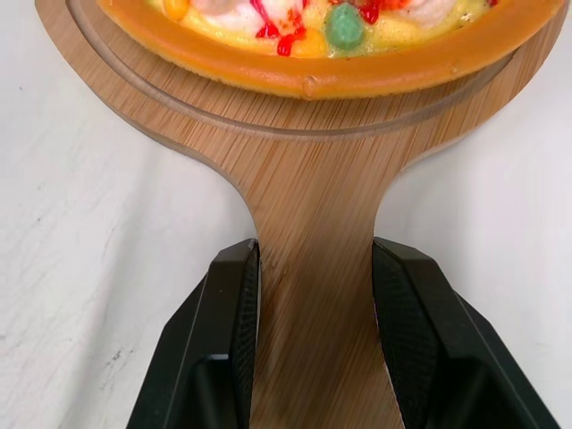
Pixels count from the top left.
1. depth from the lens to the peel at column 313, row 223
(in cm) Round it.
10 centimeters
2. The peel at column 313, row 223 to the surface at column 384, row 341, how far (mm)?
34 millimeters
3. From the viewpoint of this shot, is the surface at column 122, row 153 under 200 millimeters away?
Yes
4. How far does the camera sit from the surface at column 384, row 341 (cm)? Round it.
8 centimeters
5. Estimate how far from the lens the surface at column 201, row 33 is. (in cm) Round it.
9 centimeters
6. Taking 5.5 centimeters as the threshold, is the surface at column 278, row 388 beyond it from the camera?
Yes
